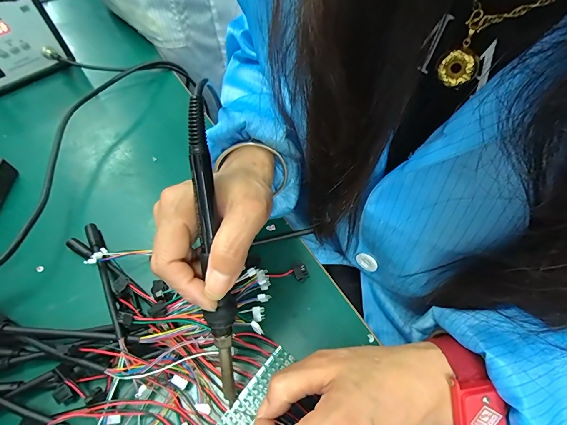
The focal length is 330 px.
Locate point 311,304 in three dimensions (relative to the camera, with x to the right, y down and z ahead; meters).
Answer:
(0.024, 0.079, 0.285)

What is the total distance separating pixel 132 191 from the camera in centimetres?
37.9

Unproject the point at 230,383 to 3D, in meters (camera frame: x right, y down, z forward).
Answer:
(-0.037, 0.121, 0.234)

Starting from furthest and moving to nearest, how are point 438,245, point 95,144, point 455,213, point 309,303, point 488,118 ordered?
point 95,144, point 309,303, point 438,245, point 455,213, point 488,118

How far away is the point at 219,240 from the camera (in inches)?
7.82

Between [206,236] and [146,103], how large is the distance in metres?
0.344

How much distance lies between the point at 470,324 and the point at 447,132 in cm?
12.5

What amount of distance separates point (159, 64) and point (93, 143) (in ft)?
0.531

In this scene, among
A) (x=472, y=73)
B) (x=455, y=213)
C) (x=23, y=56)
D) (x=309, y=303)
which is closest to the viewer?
(x=472, y=73)

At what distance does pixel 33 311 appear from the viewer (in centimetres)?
29.6

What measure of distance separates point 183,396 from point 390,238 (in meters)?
0.190

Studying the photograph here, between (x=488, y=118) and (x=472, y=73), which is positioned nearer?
(x=488, y=118)

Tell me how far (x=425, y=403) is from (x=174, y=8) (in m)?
0.563

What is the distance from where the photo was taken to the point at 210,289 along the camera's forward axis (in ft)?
0.659

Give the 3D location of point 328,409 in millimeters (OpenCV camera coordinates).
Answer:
(25, 109, 184)

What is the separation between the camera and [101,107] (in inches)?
17.07

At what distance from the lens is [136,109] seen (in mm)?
457

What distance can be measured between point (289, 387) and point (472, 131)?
0.595ft

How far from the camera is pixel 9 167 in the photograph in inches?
15.40

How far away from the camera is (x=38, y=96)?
523 millimetres

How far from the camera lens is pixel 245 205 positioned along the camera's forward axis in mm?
208

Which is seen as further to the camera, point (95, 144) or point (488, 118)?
point (95, 144)

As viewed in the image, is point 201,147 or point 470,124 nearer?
point 470,124
